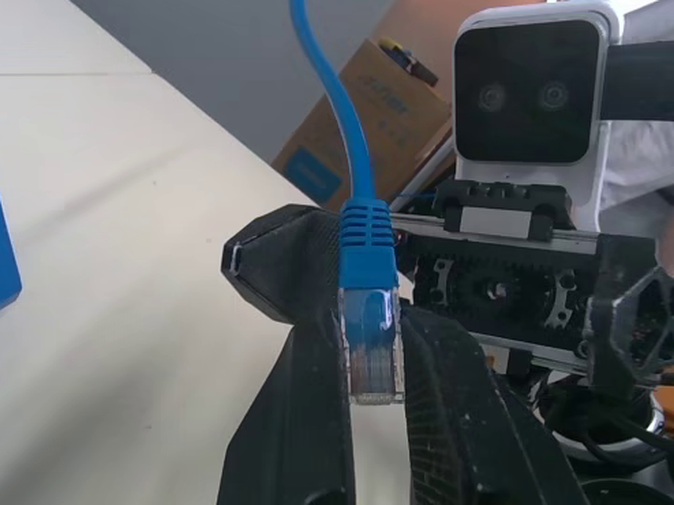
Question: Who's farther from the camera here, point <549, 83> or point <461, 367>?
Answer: point <549, 83>

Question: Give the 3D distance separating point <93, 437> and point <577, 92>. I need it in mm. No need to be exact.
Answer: 216 mm

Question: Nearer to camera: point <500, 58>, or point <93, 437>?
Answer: point <500, 58>

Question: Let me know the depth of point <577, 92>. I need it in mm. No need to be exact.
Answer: 153 mm

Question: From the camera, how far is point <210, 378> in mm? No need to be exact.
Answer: 288 mm

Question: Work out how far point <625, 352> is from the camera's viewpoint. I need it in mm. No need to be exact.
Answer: 116 mm

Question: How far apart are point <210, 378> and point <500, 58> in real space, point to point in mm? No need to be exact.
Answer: 213 mm

